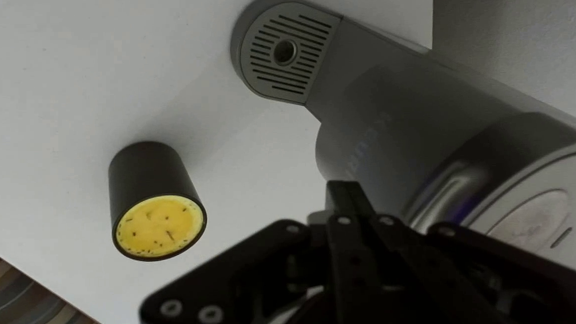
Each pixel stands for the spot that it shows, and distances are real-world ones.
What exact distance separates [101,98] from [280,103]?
0.207 meters

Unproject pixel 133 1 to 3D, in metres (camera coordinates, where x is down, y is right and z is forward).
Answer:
(-0.147, -0.141, 0.333)

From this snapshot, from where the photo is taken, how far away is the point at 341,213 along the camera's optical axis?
133 millimetres

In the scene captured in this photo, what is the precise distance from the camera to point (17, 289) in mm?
516

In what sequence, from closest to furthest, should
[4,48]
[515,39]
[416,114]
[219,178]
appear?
1. [416,114]
2. [4,48]
3. [219,178]
4. [515,39]

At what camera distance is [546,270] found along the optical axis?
0.102m

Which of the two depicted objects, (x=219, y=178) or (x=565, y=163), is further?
(x=219, y=178)

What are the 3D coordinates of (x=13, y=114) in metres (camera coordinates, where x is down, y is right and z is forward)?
(-0.045, -0.259, 0.341)

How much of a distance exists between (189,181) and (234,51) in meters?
0.148

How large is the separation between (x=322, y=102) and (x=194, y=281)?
0.347 m

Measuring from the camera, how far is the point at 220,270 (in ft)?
0.323

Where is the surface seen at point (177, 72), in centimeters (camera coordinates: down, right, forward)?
(-9.5, -11.8, 38.8)

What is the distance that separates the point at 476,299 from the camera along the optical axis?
0.270ft

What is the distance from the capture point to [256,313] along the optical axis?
0.106 metres

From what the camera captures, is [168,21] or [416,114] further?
[168,21]

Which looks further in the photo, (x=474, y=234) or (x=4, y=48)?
(x=4, y=48)

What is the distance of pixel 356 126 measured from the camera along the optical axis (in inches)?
8.67

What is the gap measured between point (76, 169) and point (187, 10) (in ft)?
0.691

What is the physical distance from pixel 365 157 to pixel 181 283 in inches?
5.61

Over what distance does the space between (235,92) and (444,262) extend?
36.6cm

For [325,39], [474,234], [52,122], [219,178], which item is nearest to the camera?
[474,234]

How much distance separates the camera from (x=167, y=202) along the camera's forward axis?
35.8cm

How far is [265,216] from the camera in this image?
0.581 meters
